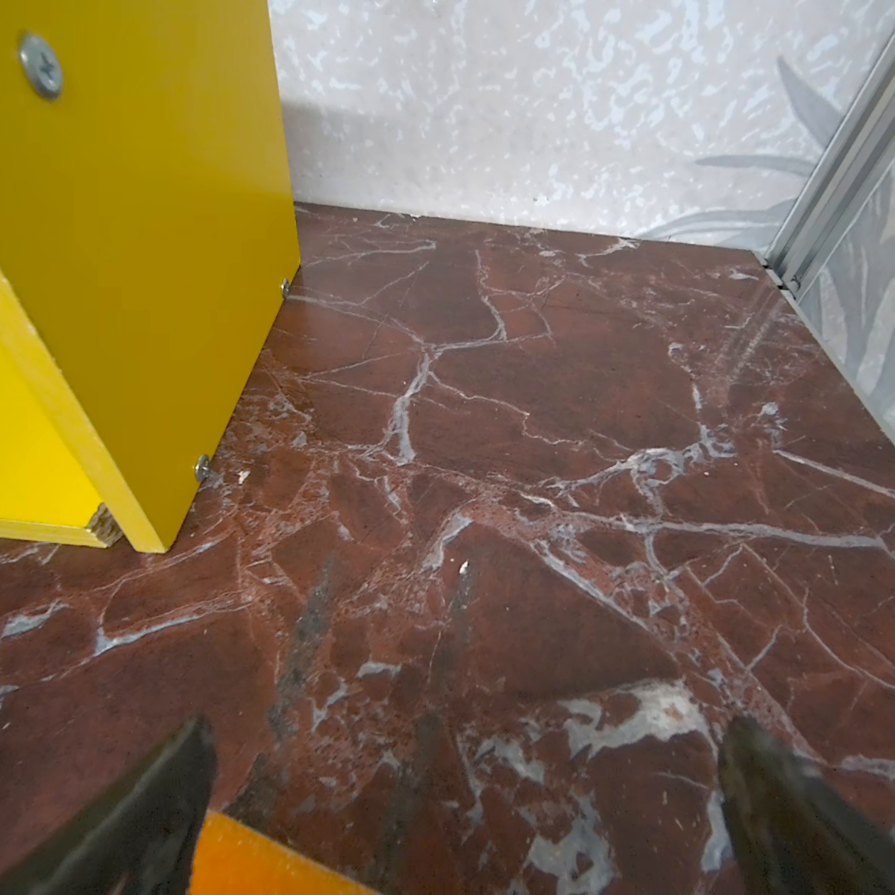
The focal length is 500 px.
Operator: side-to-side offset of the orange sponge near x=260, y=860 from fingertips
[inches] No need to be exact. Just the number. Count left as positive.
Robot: 2
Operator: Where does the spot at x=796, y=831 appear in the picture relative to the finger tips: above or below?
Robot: below
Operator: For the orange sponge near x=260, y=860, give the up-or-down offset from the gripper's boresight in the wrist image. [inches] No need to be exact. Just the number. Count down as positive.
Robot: 2
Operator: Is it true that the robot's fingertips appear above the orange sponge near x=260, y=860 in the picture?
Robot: yes
